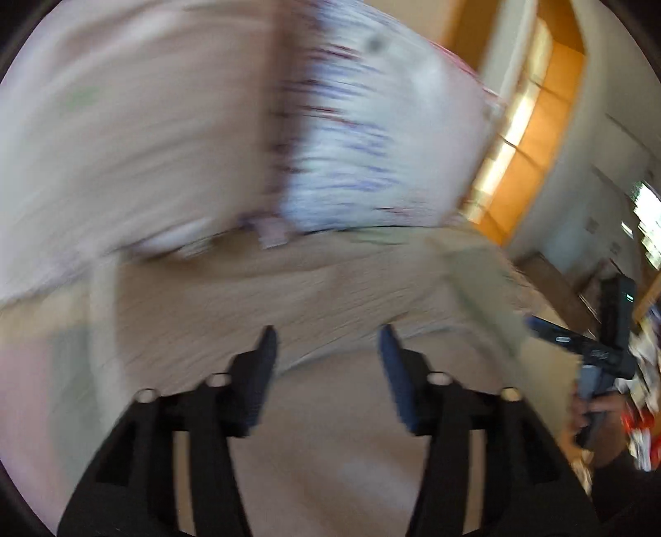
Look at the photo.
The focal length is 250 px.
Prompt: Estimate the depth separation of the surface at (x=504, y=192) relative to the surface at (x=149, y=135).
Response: 114.8 centimeters

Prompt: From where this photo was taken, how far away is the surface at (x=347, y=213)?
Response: 38.8 centimeters

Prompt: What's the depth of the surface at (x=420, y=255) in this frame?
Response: 42.4 centimeters

